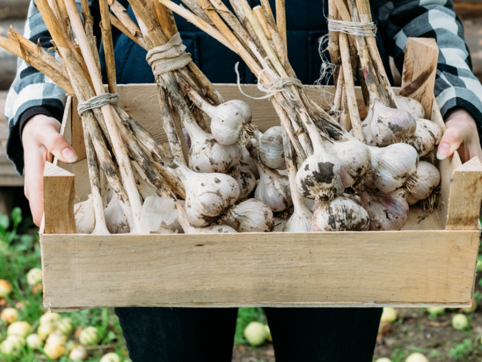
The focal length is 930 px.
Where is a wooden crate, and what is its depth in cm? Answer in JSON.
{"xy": [258, 256], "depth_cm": 86.9}
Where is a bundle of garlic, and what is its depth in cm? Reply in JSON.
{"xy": [181, 84], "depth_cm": 99.4}
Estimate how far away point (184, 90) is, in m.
0.997
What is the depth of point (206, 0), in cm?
98.1
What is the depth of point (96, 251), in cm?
86.2
